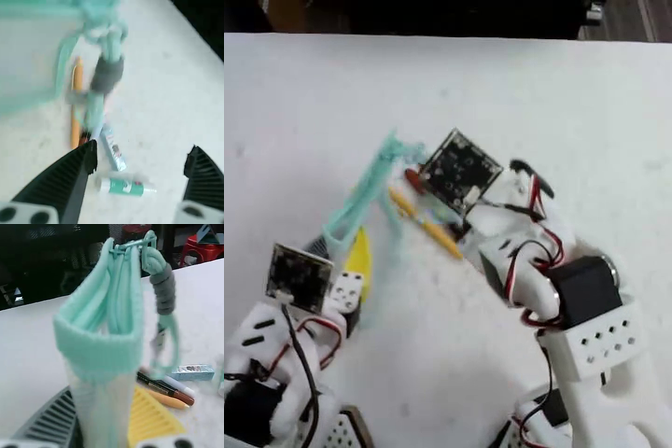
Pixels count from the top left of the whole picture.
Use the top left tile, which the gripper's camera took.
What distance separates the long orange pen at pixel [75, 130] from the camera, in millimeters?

Approx. 284 mm

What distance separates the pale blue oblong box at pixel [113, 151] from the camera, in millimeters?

Approx. 284 mm

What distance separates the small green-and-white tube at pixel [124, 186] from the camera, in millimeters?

Approx. 281 mm

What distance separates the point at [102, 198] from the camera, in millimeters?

Approx. 279 mm

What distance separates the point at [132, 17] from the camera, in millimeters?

Approx. 375 mm

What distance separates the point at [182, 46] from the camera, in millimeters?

Approx. 397 mm

